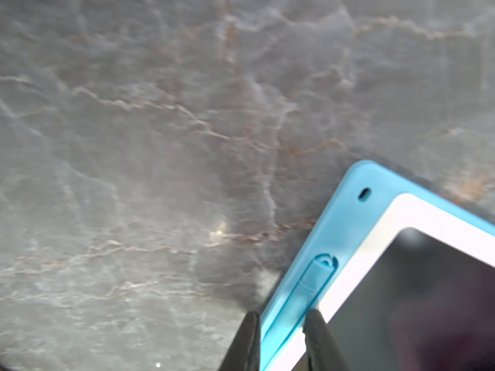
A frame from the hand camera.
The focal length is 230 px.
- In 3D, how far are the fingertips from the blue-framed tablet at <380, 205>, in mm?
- roughly 60 mm
